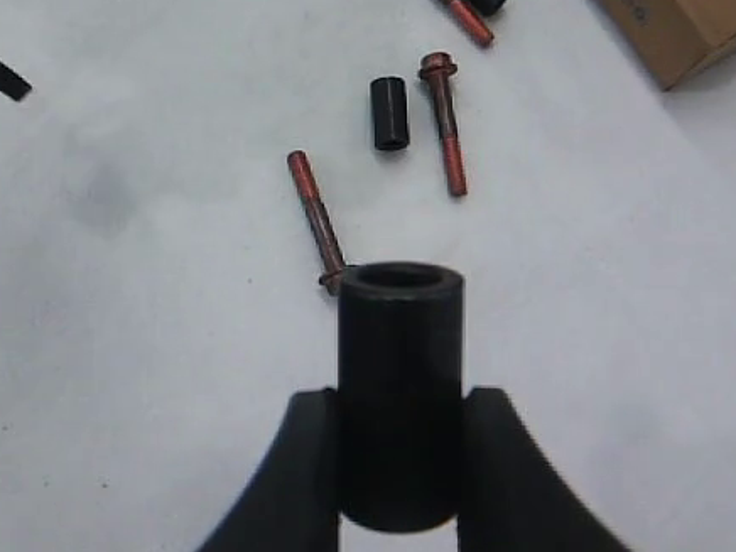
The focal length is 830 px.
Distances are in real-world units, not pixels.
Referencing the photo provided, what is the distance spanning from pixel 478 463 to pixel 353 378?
23 millimetres

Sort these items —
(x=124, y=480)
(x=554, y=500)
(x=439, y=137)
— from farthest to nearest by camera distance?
(x=439, y=137) → (x=124, y=480) → (x=554, y=500)

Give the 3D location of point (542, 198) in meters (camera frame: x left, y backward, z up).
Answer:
(-0.089, -0.420, 0.039)

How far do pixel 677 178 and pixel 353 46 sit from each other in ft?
0.601

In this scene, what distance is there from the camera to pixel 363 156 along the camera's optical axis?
1.358 ft

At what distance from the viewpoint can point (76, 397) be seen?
0.377 metres

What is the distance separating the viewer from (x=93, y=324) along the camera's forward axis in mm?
384

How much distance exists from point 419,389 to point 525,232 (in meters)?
0.315

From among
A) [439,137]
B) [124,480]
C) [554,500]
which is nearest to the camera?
[554,500]

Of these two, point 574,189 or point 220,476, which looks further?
point 574,189

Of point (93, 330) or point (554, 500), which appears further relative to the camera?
point (93, 330)

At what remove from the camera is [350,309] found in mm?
112

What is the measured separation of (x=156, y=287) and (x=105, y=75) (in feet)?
0.362

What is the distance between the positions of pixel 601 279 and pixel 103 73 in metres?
0.267

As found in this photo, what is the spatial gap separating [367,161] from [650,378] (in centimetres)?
17.4

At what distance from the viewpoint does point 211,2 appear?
42.1 cm

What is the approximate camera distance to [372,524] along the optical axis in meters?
0.114

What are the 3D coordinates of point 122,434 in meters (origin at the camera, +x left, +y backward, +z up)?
(0.107, -0.376, -0.068)

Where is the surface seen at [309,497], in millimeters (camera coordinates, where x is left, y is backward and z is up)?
(6, -91, -23)

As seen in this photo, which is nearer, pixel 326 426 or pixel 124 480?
pixel 326 426

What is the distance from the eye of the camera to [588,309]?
410mm

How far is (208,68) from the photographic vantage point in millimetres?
414

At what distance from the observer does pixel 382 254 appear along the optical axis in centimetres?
40.5
